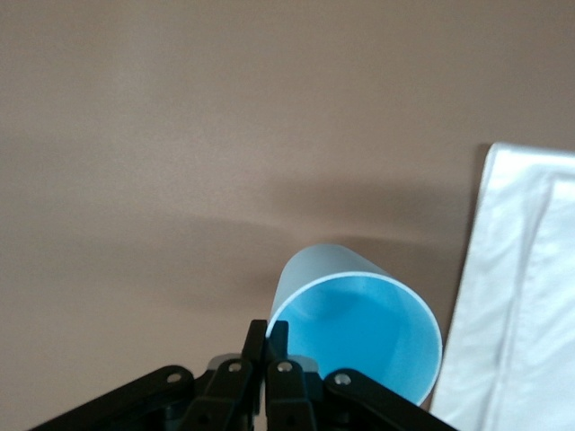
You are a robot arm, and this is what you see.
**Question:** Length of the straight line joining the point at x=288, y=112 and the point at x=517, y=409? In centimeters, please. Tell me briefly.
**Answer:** Taking depth into account, the point at x=288, y=112 and the point at x=517, y=409 are 30.9 centimeters apart.

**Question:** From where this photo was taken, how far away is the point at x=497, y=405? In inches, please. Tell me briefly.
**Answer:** The z-distance from the camera to the point at x=497, y=405 is 11.3 inches.

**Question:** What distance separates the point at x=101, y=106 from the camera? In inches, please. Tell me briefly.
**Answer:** The point at x=101, y=106 lies at roughly 11.1 inches from the camera.

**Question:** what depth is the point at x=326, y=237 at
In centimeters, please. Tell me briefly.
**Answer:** From the lens, the point at x=326, y=237 is about 28.4 centimeters away.

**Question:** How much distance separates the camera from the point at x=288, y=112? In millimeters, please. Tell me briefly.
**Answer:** The depth of the point at x=288, y=112 is 277 millimeters.

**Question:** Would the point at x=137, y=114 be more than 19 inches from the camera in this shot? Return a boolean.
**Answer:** false

